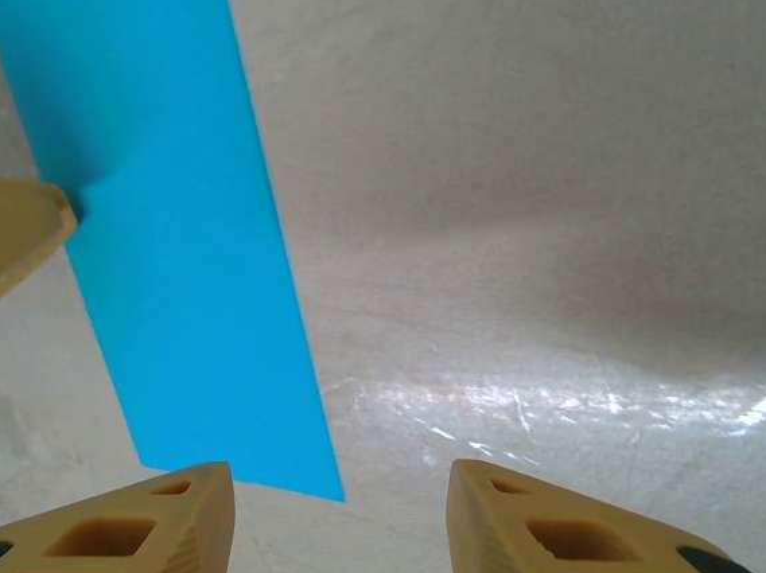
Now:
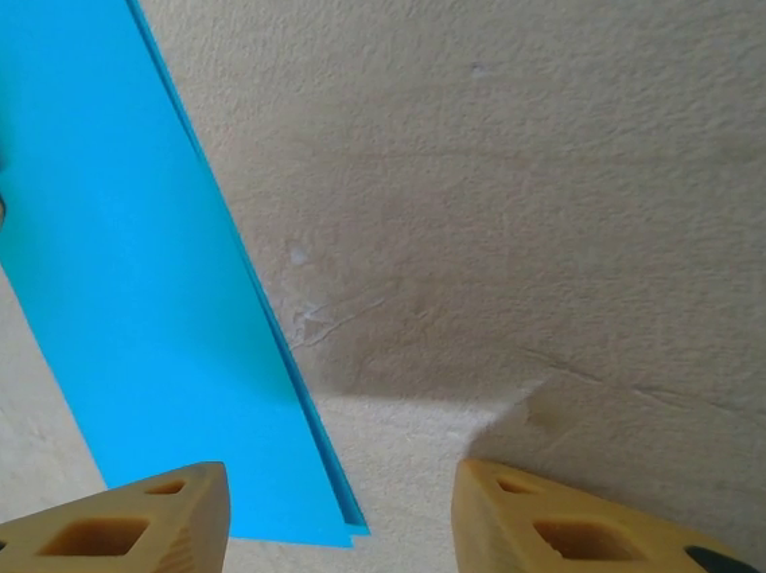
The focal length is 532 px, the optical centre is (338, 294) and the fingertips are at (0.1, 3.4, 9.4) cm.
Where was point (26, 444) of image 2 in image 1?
[62, 466]
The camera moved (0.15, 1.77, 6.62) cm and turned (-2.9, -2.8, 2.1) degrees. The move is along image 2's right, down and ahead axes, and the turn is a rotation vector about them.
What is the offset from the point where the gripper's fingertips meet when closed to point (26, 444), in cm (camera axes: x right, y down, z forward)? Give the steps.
Match in image 1: (62, 466)
Lens distortion: small
Without the rotation = (62, 466) rotated by (2.9, 2.8, -2.1) degrees = (104, 442)
Disparity in x = 104 - 26 = 78 px
Pixels from centre = 104 - 338 = -234 px
Depth = (focal length * move right - pixels from centre * move ahead) / disparity = (532 * 0.15 - (-234) * 6.62) / 78 = (79.8 - (-1549.08)) / 78 = 1628.88 / 78 = 20.9 cm
Right of the camera: about -12.4 cm
Down from the camera: about 6.0 cm
From the fingertips = (right, down, depth) - fingertips = (-12.4, 6.0, 20.9) - (0.1, 3.4, 9.4) = (-12.5, 2.6, 11.5) cm
Between the fingers? no
